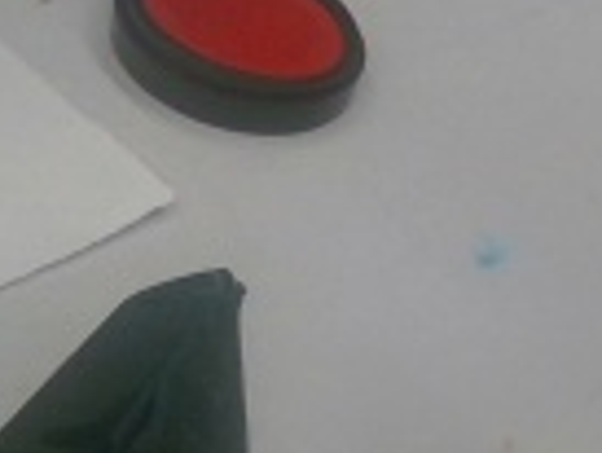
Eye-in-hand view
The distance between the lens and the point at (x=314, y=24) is 28.2 centimetres.
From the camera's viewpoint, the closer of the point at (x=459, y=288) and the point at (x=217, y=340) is the point at (x=217, y=340).
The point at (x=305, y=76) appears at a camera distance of 26.2 centimetres.
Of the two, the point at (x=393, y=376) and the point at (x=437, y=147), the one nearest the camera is the point at (x=393, y=376).
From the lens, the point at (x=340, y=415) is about 20.2 centimetres away.
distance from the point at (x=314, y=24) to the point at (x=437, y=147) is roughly 4.9 centimetres
